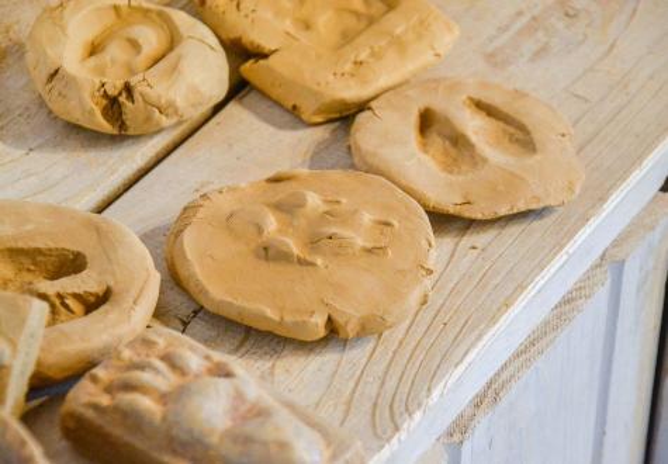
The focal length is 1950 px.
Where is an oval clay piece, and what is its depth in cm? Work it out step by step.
Position in the image: (305, 255)
Edges: (168, 249), (429, 258)
Size in the image = sqrt((429 - 168)**2 + (258 - 249)**2) = 261 px
Real size ~ 10.5 cm
Depth = focal length * real size / size in the image = 1950 * 10.5 / 261 = 78.4 cm
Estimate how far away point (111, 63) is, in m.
0.87
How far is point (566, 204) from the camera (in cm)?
84.6
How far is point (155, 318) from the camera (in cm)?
77.6
